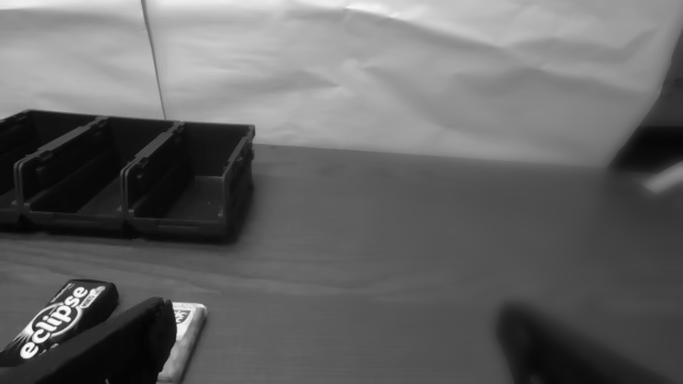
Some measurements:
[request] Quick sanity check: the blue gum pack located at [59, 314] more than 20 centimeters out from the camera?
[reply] yes
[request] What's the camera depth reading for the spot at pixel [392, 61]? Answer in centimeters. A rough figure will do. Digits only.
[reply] 54
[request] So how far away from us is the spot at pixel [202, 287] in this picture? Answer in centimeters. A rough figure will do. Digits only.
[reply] 32
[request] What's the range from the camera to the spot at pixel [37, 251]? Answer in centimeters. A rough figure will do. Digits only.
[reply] 35
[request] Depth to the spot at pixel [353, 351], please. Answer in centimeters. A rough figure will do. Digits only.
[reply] 28
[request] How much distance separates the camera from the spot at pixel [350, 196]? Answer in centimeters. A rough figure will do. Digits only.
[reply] 49
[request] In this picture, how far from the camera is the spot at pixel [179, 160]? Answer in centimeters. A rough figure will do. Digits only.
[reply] 44
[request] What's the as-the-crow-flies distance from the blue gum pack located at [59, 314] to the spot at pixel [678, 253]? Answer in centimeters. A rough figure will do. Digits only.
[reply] 65
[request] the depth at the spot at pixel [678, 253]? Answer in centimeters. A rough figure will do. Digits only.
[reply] 43
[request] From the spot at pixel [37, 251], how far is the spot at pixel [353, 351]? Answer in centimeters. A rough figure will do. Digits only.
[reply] 33
